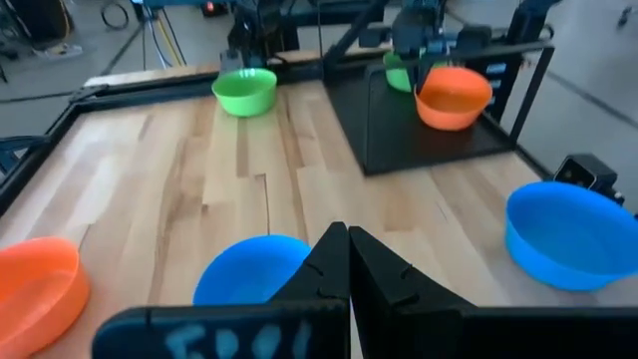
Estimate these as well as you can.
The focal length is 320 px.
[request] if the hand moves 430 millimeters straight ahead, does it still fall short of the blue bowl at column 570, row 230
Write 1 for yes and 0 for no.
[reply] 0
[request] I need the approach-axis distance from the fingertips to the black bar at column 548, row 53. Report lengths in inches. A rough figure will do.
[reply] about 12 inches
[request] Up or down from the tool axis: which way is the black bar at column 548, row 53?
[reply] up
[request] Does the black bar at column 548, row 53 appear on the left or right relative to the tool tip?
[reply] right
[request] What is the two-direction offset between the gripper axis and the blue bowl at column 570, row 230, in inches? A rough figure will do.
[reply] 10 inches to the right, 5 inches down
